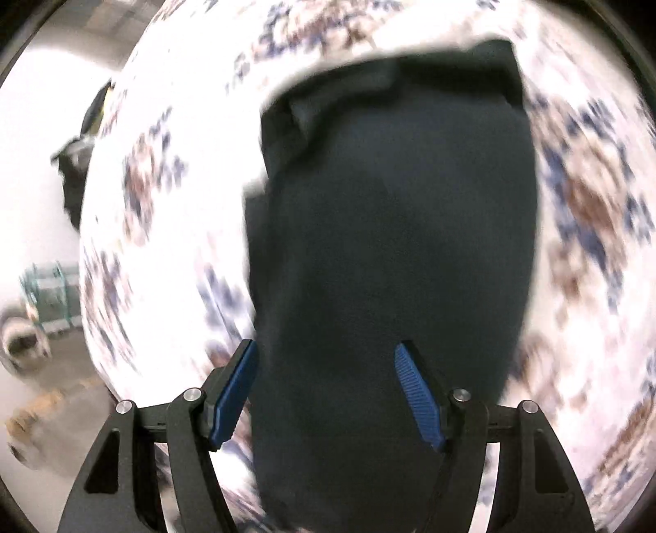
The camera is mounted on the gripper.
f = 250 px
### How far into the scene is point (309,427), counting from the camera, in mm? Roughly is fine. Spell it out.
two hundred thirty-two millimetres

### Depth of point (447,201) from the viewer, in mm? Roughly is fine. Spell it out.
one hundred eighty-four millimetres

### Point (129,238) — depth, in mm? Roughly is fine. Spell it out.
three hundred forty-five millimetres

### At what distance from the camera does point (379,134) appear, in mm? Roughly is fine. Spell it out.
one hundred ninety-four millimetres

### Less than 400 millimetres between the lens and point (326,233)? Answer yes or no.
yes

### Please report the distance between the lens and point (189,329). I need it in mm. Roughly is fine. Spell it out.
two hundred ninety-three millimetres

